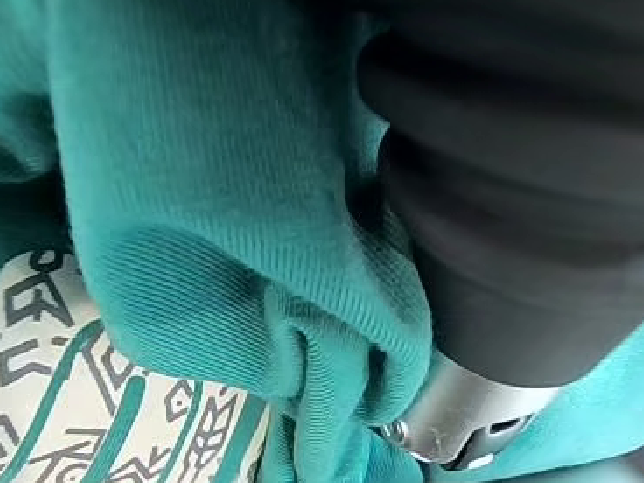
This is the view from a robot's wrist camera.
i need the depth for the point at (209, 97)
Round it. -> 7 centimeters
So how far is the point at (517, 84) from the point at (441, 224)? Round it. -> 2 centimeters
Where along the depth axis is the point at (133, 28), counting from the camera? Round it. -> 7 centimeters
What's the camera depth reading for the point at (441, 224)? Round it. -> 8 centimeters
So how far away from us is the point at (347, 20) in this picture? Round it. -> 8 centimeters
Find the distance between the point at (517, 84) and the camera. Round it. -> 7 centimeters
